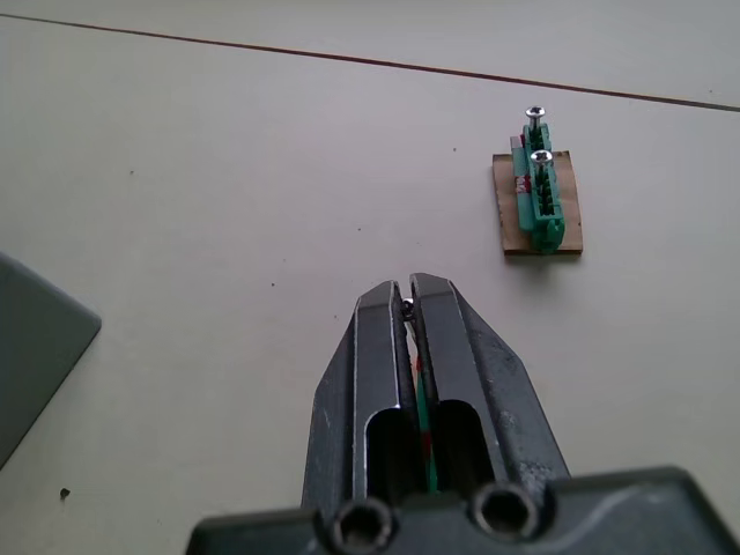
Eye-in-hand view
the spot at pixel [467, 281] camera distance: 6.0 inches
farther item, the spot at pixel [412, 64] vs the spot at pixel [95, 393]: the spot at pixel [412, 64]
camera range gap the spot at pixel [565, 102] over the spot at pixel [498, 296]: 1.2 inches
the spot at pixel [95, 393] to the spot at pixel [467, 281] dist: 5.4 inches
